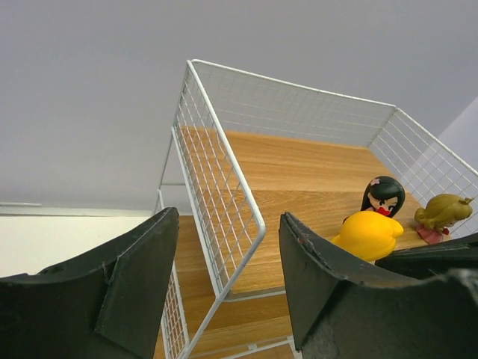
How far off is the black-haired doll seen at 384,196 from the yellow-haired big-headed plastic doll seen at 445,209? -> About 8.5 cm apart.
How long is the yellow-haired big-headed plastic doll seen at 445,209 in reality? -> I'd say 5.4 cm.
